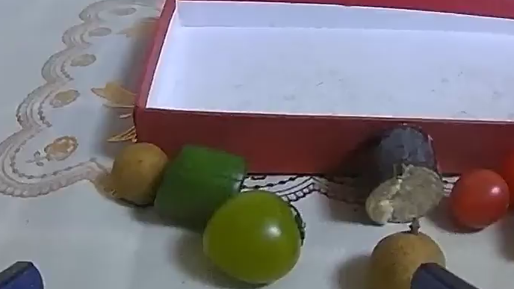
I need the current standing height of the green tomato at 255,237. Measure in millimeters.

28 millimetres.

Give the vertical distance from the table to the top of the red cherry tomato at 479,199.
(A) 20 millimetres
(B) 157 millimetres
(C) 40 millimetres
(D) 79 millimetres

A

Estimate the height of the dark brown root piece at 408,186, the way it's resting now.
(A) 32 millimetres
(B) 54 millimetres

A

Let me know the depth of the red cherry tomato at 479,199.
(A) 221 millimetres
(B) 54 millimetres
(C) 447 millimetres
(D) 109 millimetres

A

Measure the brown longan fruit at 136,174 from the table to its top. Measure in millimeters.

22 millimetres.

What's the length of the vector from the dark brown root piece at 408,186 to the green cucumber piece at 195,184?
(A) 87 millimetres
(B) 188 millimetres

A

